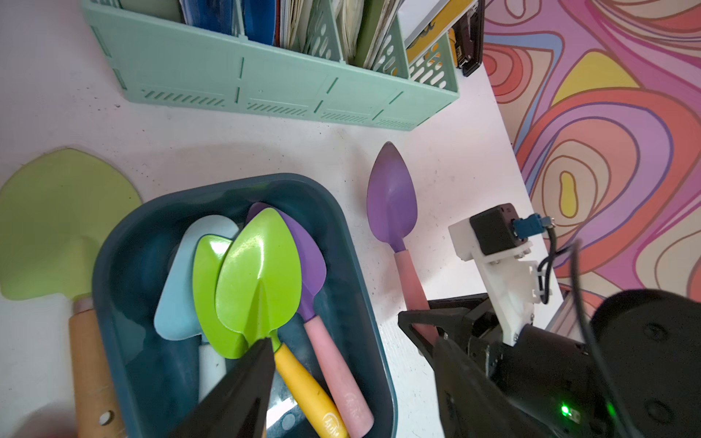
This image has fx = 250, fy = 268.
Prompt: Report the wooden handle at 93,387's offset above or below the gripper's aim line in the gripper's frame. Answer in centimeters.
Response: down by 7.1

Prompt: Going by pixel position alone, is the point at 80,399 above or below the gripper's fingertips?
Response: below

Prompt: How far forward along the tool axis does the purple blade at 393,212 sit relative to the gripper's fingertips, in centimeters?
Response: 18.8

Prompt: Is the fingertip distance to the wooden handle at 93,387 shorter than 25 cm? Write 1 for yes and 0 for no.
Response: 1

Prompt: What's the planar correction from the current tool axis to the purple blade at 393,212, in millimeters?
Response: right by 47 and down by 34

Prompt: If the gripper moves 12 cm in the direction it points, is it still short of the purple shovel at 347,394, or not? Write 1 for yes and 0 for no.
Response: 0

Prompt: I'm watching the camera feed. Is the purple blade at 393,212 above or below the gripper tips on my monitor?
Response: above

